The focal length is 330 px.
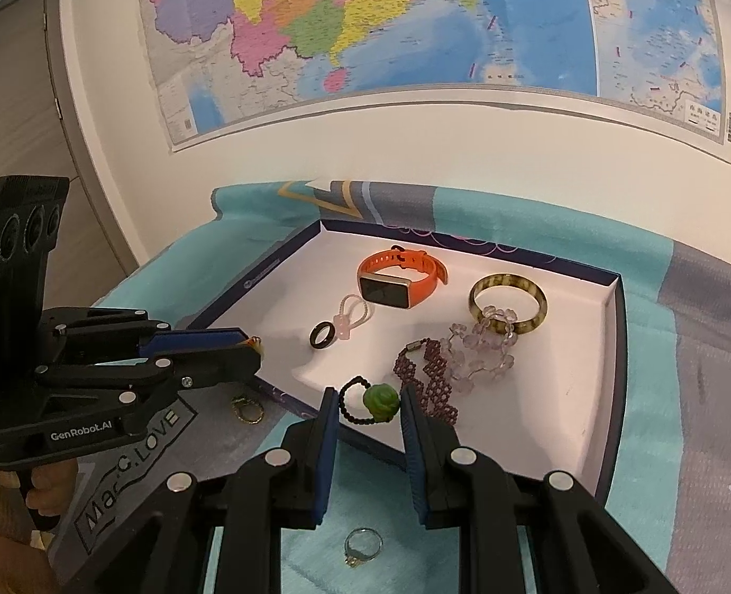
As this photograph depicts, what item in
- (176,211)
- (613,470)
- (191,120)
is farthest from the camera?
(176,211)

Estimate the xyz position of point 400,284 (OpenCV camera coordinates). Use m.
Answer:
(0.026, -0.009, 0.238)

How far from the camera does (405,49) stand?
0.257 meters

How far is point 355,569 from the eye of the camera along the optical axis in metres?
0.115

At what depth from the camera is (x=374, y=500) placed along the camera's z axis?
14.4cm

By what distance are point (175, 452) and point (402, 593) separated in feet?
0.570

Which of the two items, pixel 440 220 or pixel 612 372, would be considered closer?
pixel 612 372

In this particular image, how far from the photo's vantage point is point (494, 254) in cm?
25.4

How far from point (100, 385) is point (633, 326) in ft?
1.065

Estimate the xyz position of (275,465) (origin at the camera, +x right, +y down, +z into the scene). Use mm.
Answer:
(-23, 43, 73)

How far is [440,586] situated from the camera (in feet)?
0.333

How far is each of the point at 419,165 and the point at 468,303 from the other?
179 millimetres

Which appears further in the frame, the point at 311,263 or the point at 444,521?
the point at 311,263

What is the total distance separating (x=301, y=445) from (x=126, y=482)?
19.5cm

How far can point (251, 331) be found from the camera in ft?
0.860

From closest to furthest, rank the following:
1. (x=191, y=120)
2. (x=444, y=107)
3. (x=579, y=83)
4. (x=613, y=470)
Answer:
1. (x=613, y=470)
2. (x=579, y=83)
3. (x=444, y=107)
4. (x=191, y=120)

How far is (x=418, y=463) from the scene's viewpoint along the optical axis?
0.255 feet

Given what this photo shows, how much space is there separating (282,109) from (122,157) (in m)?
0.869

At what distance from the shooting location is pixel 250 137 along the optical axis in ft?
1.480

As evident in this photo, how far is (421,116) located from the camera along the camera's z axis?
11.73 inches

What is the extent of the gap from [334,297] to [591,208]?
260 mm

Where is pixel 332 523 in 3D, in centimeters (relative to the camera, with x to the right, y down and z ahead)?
(-1.7, 11.6, 13.7)

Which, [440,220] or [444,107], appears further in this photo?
[440,220]
